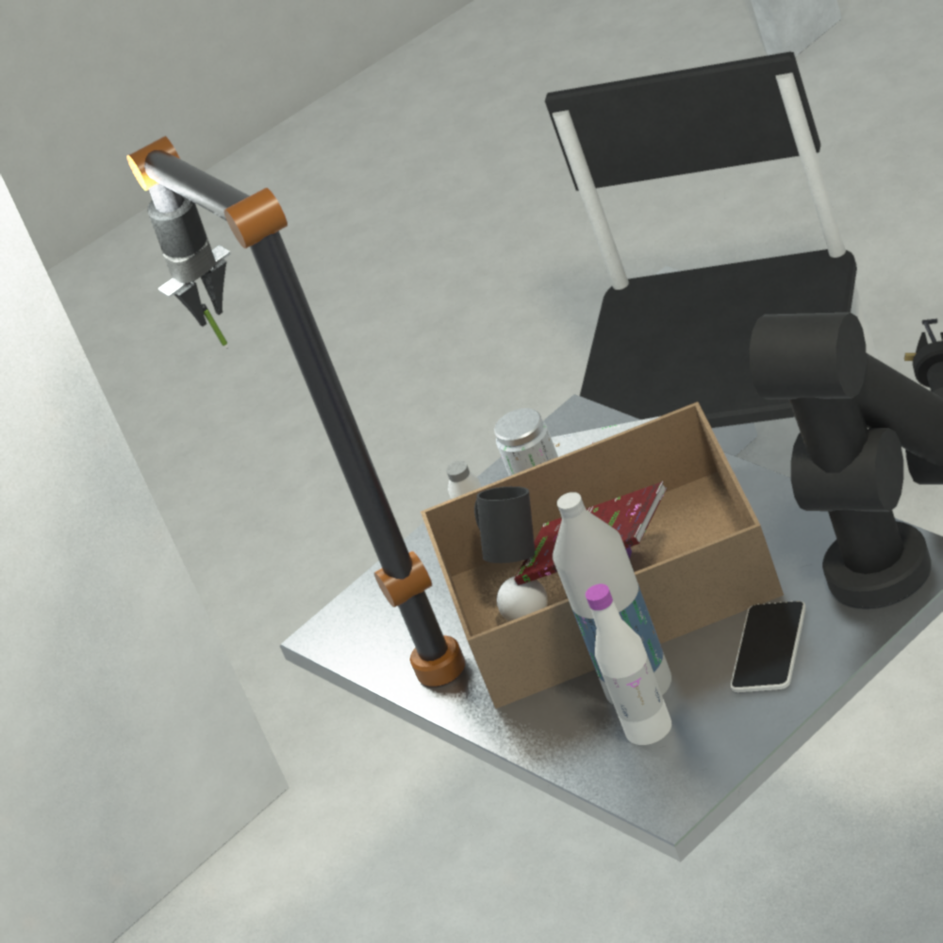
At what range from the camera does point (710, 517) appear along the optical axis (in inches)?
177.65

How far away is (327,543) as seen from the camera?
20.426ft

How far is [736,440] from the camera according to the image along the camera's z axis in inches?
237.72

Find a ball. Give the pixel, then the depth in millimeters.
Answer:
(521, 599), 4411 millimeters

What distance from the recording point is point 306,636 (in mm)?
4587

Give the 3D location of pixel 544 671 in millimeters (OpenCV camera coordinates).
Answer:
(94, 257, 4331)

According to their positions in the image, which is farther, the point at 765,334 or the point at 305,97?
the point at 305,97

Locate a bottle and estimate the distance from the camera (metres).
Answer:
[627,671], 4.132 metres

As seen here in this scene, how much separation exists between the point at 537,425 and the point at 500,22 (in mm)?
3142

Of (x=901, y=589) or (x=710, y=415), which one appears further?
(x=710, y=415)

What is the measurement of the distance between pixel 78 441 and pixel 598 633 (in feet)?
4.429

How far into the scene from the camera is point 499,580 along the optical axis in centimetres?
454.7

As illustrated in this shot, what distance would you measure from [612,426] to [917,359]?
46.6 centimetres

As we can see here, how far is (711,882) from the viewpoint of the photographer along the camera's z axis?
5.233 m

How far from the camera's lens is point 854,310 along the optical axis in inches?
223.78

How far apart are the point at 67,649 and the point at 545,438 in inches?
43.24

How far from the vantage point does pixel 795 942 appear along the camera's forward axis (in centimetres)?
507.8

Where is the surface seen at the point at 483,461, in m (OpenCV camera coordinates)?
(0.022, -0.018, 6.275)

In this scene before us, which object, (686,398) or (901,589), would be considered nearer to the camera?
(901,589)
